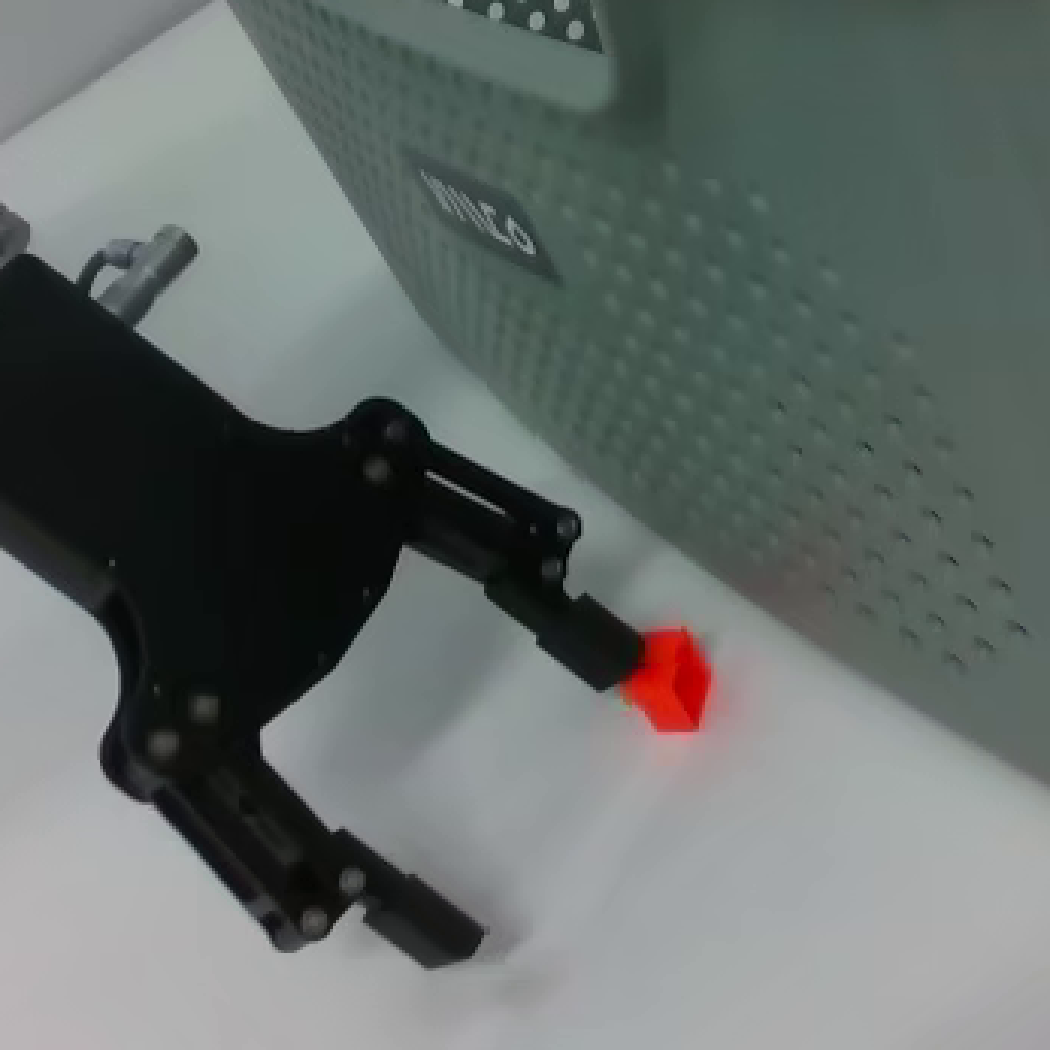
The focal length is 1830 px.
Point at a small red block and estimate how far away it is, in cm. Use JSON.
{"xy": [670, 676], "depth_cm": 37.5}
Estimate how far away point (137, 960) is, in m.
0.40
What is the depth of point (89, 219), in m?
0.68
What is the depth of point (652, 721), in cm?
38.1
